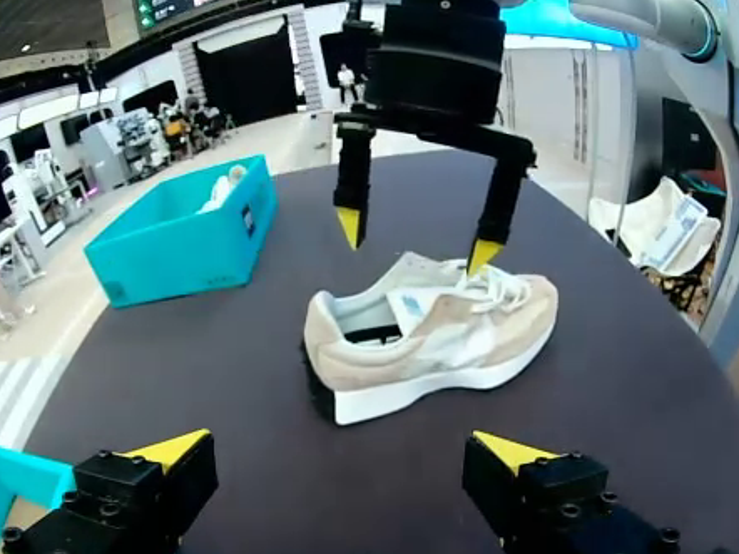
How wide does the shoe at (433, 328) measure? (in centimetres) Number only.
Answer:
13.4
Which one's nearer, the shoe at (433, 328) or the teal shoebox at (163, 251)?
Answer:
shoe
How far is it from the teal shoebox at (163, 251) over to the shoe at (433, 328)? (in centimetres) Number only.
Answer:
45.2
